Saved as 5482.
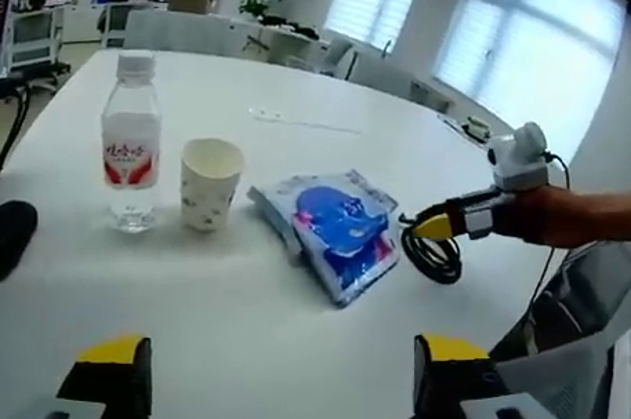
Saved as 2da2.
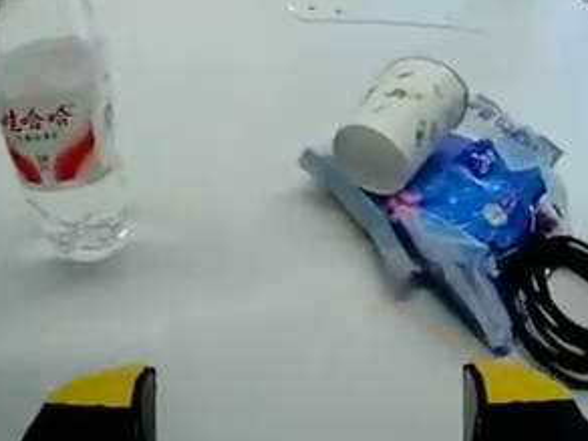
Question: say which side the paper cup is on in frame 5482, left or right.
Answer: left

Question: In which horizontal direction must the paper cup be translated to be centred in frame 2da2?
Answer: left

